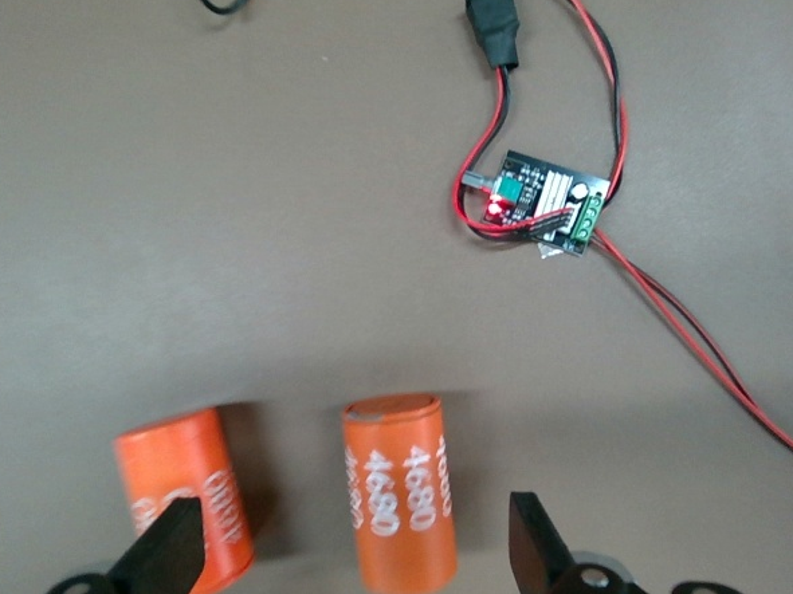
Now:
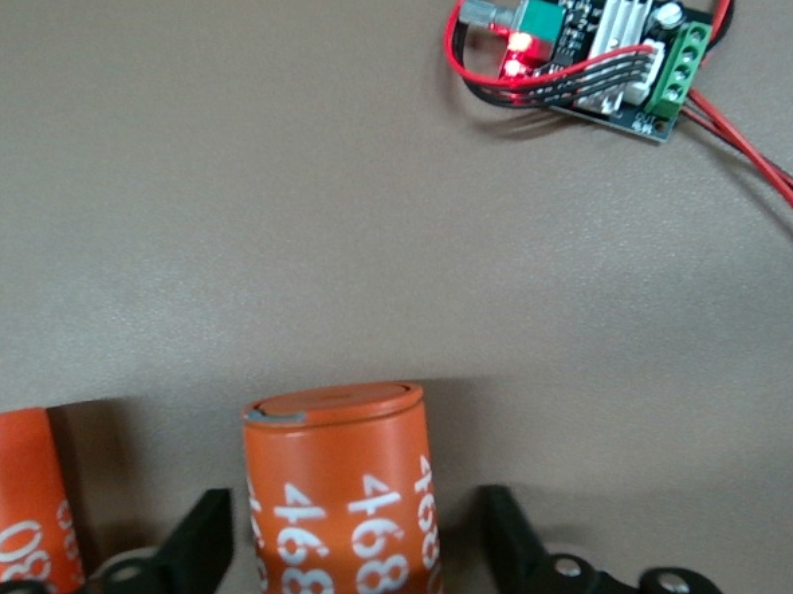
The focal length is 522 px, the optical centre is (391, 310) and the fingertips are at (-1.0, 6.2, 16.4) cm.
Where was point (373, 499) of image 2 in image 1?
[416, 458]
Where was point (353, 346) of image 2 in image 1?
[397, 371]
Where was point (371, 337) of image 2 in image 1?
[407, 366]
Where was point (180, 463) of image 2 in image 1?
[293, 439]
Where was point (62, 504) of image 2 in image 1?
[230, 463]
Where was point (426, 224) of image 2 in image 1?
[441, 299]
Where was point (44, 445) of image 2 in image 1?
[218, 429]
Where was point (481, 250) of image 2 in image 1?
[474, 315]
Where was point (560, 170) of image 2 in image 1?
[521, 270]
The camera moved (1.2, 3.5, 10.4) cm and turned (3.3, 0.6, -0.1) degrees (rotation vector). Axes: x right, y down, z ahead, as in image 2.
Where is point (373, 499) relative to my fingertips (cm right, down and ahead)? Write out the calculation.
Same point in image 1: (416, 458)
Lens distortion: small
Corrected for the turn = (416, 458) rotated by (-3.3, -0.6, 0.1) degrees = (411, 491)
Shift in x = 411 - 373 = 38 px
Pixels from centre = 411 - 391 = 20 px
Depth = (focal length * move right - pixels from centre * move ahead) / shift = (522 * 1.2 - 20 * 10.4) / 38 = (626.4 - 208) / 38 = 418.4 / 38 = 11.0 cm
Right of the camera = (x - centre x) * depth / focal length = (373 - 391) * 11.0 / 522 = -0.4 cm
Down from the camera = (y - centre y) * depth / focal length = (499 - 310) * 11.0 / 522 = 4.0 cm
Offset = (right, down, depth) - fingertips = (-0.4, 4.0, 11.0) - (-1.0, 6.2, 16.4) = (0.6, -2.2, -5.4) cm
Would the fingertips close on that exact spot? no
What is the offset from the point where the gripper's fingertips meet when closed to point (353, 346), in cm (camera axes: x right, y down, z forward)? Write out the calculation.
Same point in image 1: (397, 371)
Lens distortion: small
Corrected for the turn = (397, 371) rotated by (-3.3, -0.6, 0.1) degrees = (391, 402)
Shift in y = 402 - 346 = 56 px
Pixels from centre = 402 - 310 = 92 px
Depth = (focal length * move down - pixels from centre * move ahead) / shift = (522 * 3.5 - 92 * 10.4) / 56 = (1827 - 956.8) / 56 = 870.2 / 56 = 15.5 cm
Right of the camera = (x - centre x) * depth / focal length = (353 - 391) * 15.5 / 522 = -1.1 cm
Down from the camera = (y - centre y) * depth / focal length = (346 - 310) * 15.5 / 522 = 1.1 cm
Offset = (right, down, depth) - fingertips = (-1.1, 1.1, 15.5) - (-1.0, 6.2, 16.4) = (-0.1, -5.1, -0.9) cm
Would the fingertips close on that exact spot? no
